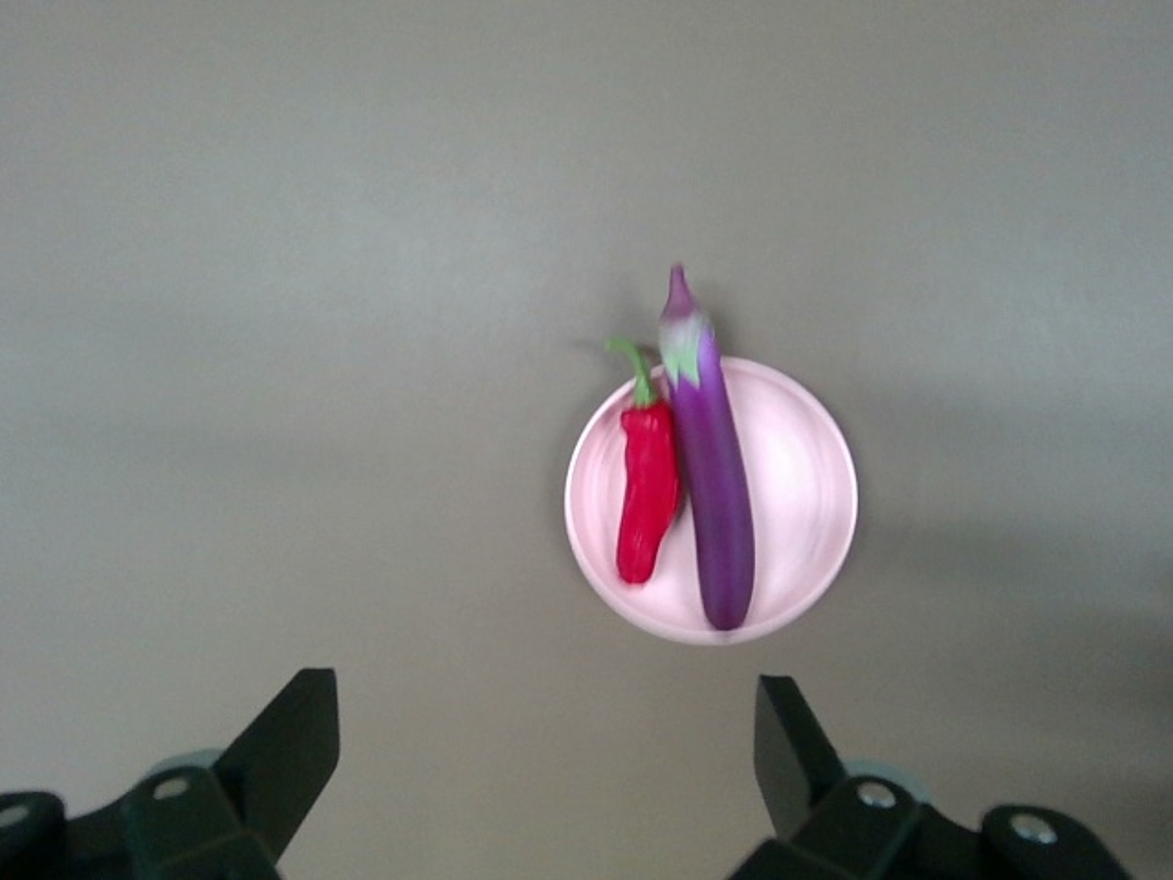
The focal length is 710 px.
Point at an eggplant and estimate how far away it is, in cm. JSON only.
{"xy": [706, 431], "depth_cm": 45.3}
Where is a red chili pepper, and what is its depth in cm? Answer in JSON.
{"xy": [649, 457], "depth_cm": 47.5}
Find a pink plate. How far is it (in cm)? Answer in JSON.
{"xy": [800, 472], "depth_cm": 49.6}
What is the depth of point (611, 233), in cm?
49.5
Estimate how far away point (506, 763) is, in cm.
57.2
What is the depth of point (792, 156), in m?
0.472
